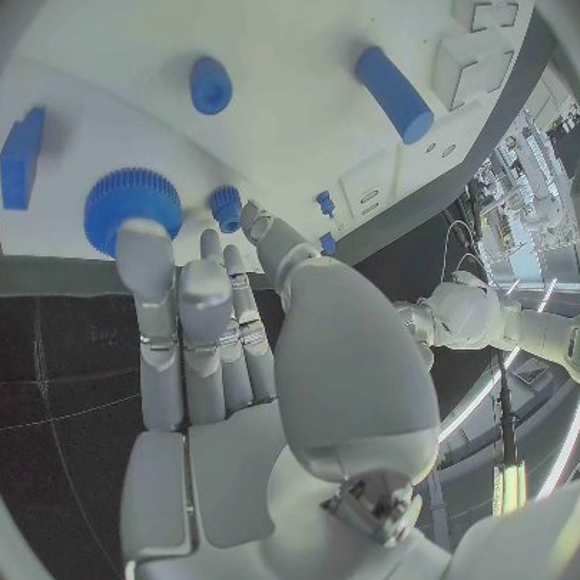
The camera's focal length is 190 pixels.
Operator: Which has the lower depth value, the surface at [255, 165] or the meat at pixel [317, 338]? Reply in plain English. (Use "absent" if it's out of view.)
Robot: absent
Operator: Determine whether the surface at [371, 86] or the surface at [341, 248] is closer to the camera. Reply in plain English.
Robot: Should be the surface at [371, 86].
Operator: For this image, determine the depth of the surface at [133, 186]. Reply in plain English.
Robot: It's about 2.8 in away.
